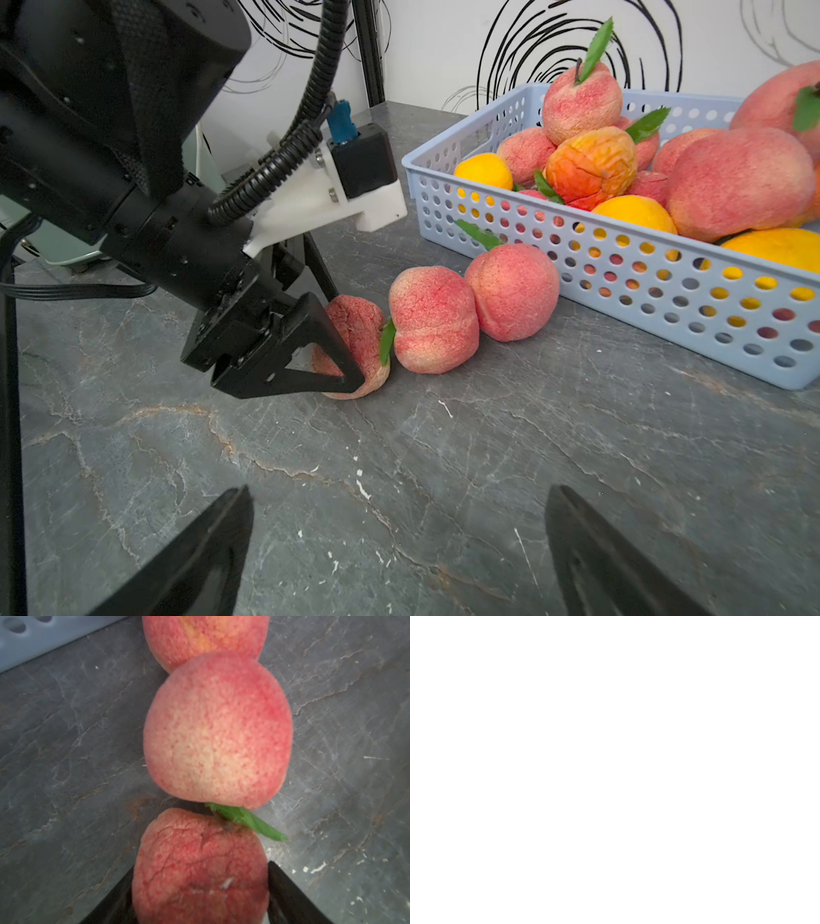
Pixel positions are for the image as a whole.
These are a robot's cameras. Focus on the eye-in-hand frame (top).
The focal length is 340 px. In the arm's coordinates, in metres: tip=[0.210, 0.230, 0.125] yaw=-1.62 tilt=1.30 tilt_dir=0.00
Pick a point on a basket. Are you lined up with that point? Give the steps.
Basket: pixel (661, 298)
Spot straight below the gripper: (437, 598)
Error right in the picture: about 0.169 m
Error up in the picture: about 0.143 m
Picture right, in the arm's axes = (cos(yaw), sin(yaw)) = (cos(-1.62), sin(-1.62)) = (-0.049, -0.999)
Picture up, in the arm's axes = (-sin(yaw), cos(yaw)) = (0.999, -0.049)
Move = error right * picture right + error up * picture up = 0.169 * (-0.049, -0.999) + 0.143 * (0.999, -0.049) = (0.135, -0.176) m
Goal = tip + move = (0.210, 0.230) + (0.135, -0.176) = (0.345, 0.054) m
Length of the move = sqrt(0.135^2 + (-0.176)^2) = 0.222 m
Lined up (within 0.02 m)? 0.222 >= 0.02, so no
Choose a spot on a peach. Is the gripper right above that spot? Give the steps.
Peach: pixel (359, 320)
Spot straight below the gripper: (437, 598)
Error right in the picture: about -0.041 m
Error up in the picture: about 0.140 m
Picture right, in the arm's axes = (cos(yaw), sin(yaw)) = (cos(-1.62), sin(-1.62)) = (-0.049, -0.999)
Picture up, in the arm's axes = (-sin(yaw), cos(yaw)) = (0.999, -0.049)
Move = error right * picture right + error up * picture up = -0.041 * (-0.049, -0.999) + 0.140 * (0.999, -0.049) = (0.142, 0.034) m
Goal = tip + move = (0.210, 0.230) + (0.142, 0.034) = (0.352, 0.264) m
Length of the move = sqrt(0.142^2 + 0.034^2) = 0.146 m
Lined up (within 0.02 m)? 0.146 >= 0.02, so no
